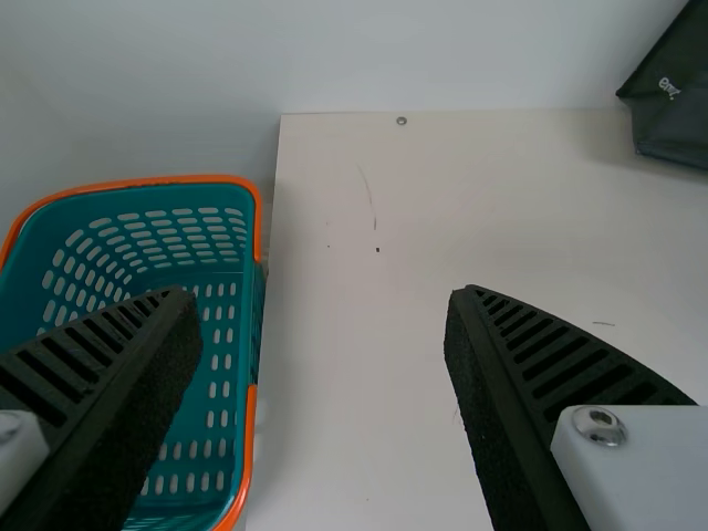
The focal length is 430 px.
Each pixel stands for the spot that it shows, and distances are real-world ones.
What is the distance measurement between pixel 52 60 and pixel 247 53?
0.23 m

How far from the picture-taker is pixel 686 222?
0.50 metres

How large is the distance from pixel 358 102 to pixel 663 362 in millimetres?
457

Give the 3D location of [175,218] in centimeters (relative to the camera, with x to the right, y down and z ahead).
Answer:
(-21.3, -4.8, 51.3)

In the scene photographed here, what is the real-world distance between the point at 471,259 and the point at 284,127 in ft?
0.98

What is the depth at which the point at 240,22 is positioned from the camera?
47.4 centimetres

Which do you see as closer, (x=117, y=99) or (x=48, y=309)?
(x=48, y=309)

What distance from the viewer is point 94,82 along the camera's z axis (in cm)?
53.9

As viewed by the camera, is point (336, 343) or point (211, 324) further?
point (211, 324)

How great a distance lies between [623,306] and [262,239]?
0.41 m

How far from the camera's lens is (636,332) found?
1.453 feet

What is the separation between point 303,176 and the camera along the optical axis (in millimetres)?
538

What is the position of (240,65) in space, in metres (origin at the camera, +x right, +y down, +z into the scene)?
(-0.137, -0.234, 0.520)

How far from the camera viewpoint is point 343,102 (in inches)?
22.44

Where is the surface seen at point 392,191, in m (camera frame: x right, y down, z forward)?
(0.046, -0.081, 0.525)

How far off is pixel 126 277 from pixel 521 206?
1.663 ft

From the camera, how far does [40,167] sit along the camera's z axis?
577mm

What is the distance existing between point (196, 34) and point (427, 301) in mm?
396

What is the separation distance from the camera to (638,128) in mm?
526

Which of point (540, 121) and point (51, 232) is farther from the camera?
point (540, 121)

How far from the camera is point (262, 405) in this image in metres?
0.42
